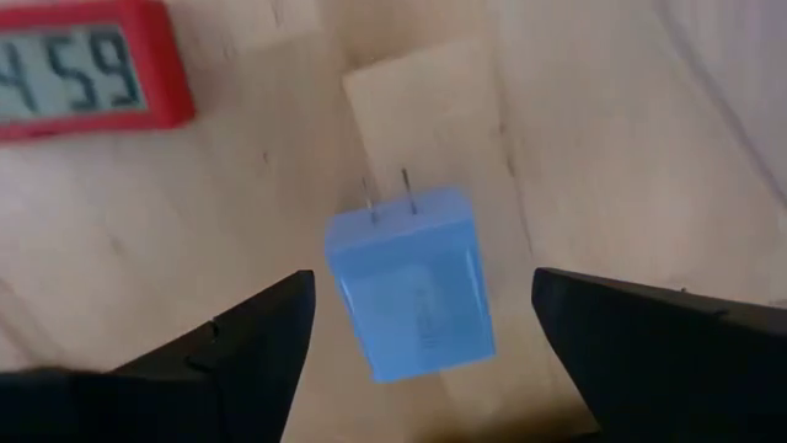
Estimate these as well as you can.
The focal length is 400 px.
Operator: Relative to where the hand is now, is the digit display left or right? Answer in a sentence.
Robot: Relative to my fingers, the digit display is on my left.
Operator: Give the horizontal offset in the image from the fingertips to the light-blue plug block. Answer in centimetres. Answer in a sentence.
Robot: The lateral move that lines the hand up with the light-blue plug block is 0.5 centimetres to the left.
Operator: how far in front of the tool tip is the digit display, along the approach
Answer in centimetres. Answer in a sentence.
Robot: For the fingertips to be even with the digit display, the arm must advance 1.6 centimetres.
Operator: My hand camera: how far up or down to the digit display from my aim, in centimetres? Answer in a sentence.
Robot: Looking through the wrist camera, the vertical separation between the gripper's forward line and the digit display is 5.6 centimetres up.
